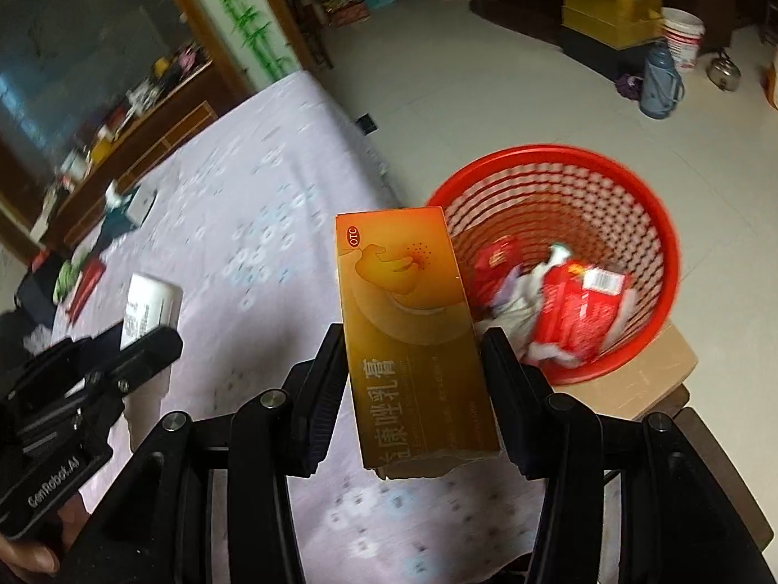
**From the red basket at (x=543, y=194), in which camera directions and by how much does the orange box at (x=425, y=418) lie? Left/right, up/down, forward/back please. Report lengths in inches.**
4.8 inches to the left, then 4.0 inches down, then 8.7 inches back.

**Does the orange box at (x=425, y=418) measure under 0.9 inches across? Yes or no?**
No.

